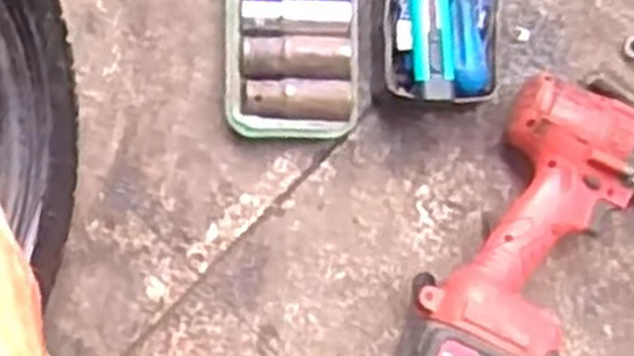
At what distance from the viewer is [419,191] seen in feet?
2.504

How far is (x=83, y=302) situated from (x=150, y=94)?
160mm

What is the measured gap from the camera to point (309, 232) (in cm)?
74.7

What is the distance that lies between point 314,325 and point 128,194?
0.544 feet

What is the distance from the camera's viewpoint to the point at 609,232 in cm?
78.2

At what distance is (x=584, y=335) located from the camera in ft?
2.526

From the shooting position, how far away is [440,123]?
77.6 centimetres

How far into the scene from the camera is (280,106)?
2.381 feet

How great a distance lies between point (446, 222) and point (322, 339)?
0.419 feet

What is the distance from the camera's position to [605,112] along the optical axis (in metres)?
0.718

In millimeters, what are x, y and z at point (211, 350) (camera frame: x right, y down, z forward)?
(-77, 125, 729)

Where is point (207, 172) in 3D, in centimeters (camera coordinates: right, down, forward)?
(-8.1, -0.4, 74.2)

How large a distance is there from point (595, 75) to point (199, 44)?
0.984ft

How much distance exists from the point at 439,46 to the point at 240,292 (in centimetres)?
22.5

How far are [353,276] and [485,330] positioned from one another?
0.112 meters

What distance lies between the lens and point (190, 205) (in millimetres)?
738

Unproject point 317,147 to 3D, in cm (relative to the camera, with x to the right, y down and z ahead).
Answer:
(0.0, -2.3, 75.1)

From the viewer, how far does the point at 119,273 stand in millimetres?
725
